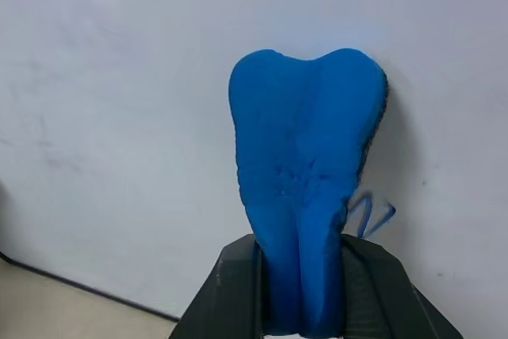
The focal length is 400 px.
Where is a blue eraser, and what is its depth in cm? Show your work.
Position in the image: (305, 115)
Edge pixels: (307, 61), (311, 337)
Span in the image = sqrt((311 - 307)^2 + (337 - 61)^2) = 276 px
Actual span ≈ 6.2 cm
Depth = focal length * actual span / span in the image = 400 * 6.2 / 276 = 9.0 cm
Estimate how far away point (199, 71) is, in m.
0.113
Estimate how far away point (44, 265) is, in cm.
21.2
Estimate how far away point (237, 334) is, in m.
0.065
